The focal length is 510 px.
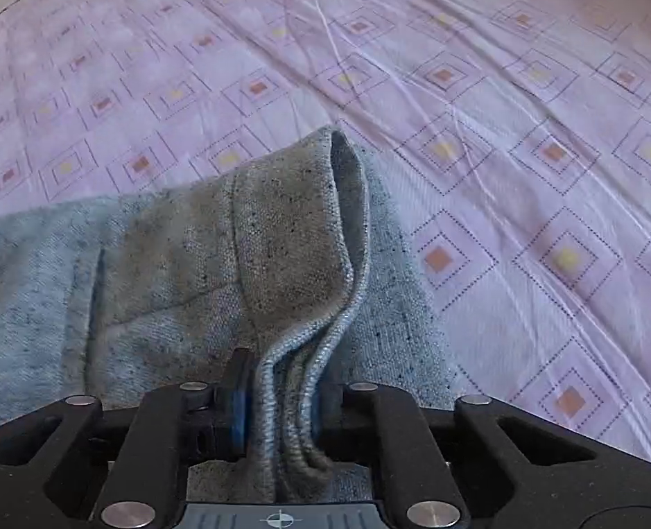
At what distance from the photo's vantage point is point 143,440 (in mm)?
73

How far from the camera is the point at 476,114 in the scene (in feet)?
0.831

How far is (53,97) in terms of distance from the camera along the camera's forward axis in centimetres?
34.7

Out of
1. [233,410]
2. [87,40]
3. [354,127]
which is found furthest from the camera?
[87,40]

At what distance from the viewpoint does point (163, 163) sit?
0.917 feet

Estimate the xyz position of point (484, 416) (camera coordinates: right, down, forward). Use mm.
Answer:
(29, 27, 86)

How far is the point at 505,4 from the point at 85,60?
0.325 metres

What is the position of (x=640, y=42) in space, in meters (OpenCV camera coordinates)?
(0.206, -0.138, 0.264)

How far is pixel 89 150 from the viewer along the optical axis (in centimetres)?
30.0

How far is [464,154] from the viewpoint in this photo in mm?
240

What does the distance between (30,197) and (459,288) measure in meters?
0.261

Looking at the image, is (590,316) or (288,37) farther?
(288,37)

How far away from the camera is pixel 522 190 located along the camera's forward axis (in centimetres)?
22.2

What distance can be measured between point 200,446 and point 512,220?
172 millimetres

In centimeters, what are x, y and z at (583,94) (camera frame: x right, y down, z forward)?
(14.4, -9.1, 24.8)

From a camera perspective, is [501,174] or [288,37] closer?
[501,174]

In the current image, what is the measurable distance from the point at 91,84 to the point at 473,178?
28.4cm

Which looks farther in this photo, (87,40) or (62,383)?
(87,40)

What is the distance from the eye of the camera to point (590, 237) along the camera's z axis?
0.202 metres

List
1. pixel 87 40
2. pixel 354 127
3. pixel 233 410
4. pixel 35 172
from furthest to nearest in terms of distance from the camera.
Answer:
pixel 87 40 → pixel 35 172 → pixel 354 127 → pixel 233 410

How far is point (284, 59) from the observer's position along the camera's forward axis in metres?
0.310

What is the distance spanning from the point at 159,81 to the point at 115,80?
1.68 inches
